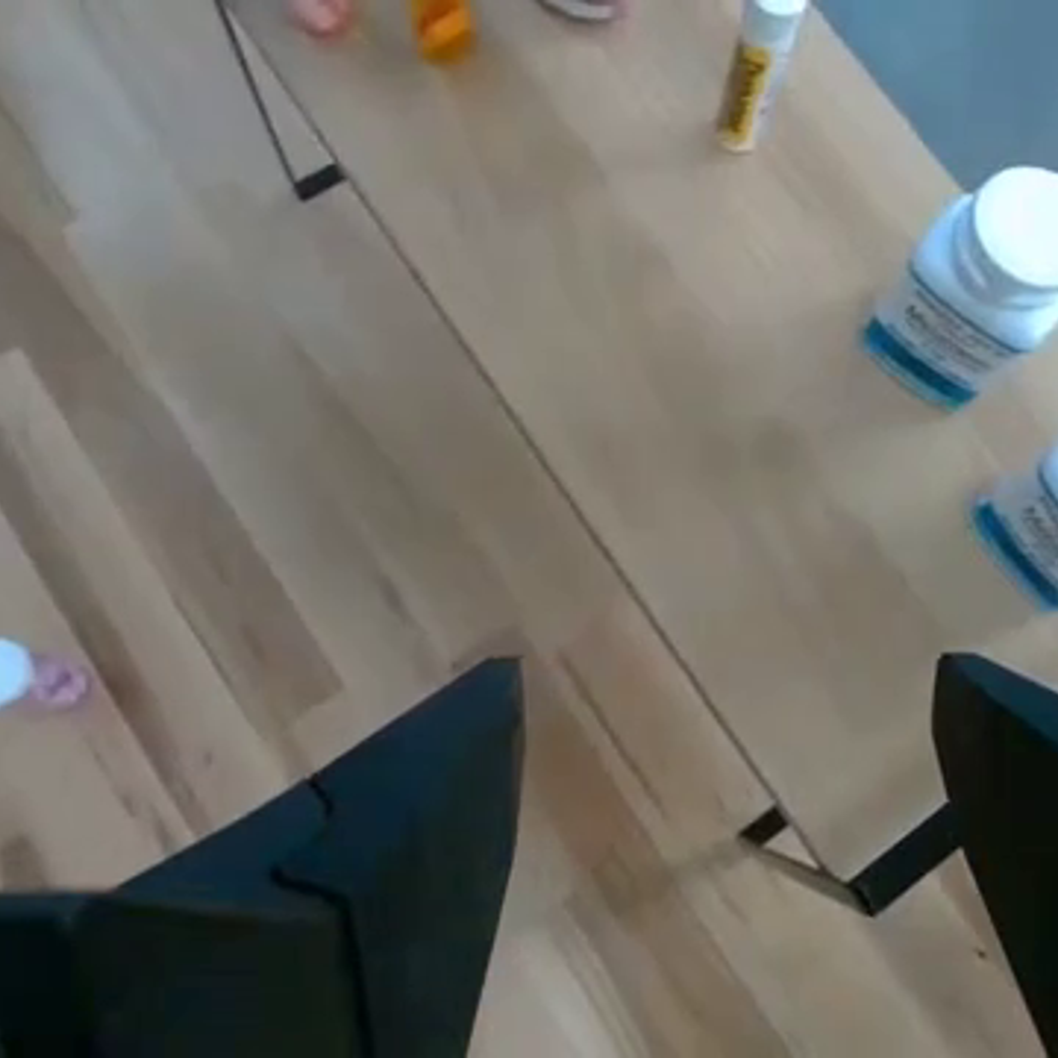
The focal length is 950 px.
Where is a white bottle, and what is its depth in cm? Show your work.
Position in the image: (977, 304)
Endpoints: (931, 226), (1045, 340)
Size in the image = sqrt((1045 - 931)^2 + (340 - 226)^2) = 161 px
Physical size: about 4.9 cm
Distance = focal length * physical size / size in the image = 950 * 4.9 / 161 = 28.9 cm
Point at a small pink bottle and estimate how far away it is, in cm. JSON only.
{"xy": [10, 677], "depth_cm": 36.9}
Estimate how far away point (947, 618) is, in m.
0.33
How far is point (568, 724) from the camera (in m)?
0.45
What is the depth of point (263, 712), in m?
0.44
